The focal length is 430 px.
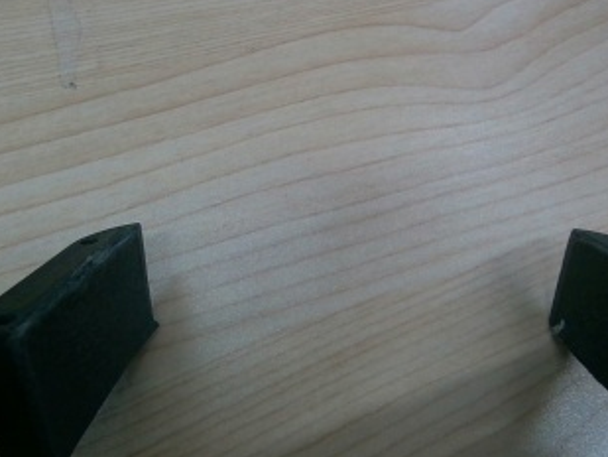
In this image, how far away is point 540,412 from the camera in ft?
0.292

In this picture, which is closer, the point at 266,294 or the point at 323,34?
the point at 266,294

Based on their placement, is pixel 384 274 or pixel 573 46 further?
pixel 573 46

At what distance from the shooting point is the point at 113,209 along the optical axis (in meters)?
0.110

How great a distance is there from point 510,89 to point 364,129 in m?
0.047

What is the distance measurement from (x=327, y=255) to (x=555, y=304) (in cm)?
5.3

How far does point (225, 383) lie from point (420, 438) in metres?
0.042

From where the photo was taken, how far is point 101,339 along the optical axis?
2.79 inches

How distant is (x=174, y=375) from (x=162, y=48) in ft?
0.323

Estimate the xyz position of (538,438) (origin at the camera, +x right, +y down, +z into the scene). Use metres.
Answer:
(0.049, 0.044, 0.087)

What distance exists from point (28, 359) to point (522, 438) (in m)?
0.091

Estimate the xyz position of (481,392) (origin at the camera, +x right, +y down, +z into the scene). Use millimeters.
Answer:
(38, 35, 91)

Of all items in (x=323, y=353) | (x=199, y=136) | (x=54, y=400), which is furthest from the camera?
(x=199, y=136)

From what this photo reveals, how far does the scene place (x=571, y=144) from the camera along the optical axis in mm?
117

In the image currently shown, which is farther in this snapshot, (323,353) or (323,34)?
(323,34)

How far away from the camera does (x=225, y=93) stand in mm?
126

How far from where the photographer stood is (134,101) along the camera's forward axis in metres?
0.125

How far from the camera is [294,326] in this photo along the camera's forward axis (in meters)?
0.097

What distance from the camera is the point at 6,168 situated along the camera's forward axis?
0.379ft

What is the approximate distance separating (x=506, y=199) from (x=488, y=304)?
2.9 centimetres

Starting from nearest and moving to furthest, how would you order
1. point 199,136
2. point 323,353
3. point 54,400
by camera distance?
point 54,400 → point 323,353 → point 199,136

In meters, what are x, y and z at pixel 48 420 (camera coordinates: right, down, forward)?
(-0.036, 0.027, 0.059)

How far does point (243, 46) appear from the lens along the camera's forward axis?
0.134 metres
